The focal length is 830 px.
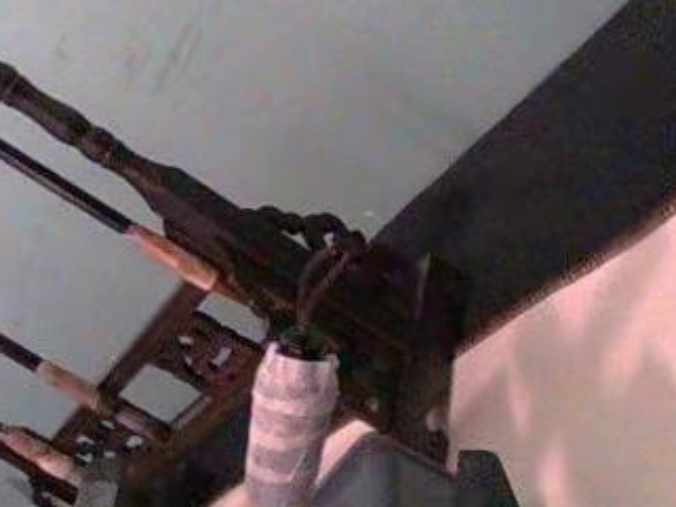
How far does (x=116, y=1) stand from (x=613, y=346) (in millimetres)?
321

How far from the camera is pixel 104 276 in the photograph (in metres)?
0.617

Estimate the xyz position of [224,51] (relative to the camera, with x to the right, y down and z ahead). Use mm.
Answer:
(-63, -112, 452)

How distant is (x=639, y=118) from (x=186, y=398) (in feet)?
1.593

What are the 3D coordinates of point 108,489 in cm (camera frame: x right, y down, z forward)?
(-4.3, 4.4, 15.2)

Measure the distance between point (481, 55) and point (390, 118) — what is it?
6.3cm

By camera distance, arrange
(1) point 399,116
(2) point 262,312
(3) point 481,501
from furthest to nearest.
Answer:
(1) point 399,116
(2) point 262,312
(3) point 481,501

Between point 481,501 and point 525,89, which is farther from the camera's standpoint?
point 525,89

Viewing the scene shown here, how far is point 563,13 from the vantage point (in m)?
0.397

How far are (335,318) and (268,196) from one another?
0.719ft

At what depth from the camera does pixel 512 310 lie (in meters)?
0.318

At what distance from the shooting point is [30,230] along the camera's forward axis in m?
0.597

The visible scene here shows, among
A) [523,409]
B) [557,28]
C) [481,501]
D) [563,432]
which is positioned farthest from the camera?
[557,28]

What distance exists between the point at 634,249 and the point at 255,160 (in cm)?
27.8

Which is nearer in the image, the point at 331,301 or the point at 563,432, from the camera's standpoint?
the point at 563,432

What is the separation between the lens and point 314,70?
17.65 inches

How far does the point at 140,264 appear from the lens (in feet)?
1.961

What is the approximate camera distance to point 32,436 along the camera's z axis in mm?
451

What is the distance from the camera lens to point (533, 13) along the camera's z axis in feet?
1.314

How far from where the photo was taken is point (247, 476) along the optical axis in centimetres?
16.6

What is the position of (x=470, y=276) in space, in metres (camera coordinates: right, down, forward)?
(0.057, 0.010, 0.373)

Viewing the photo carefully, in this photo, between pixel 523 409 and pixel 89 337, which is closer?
pixel 523 409
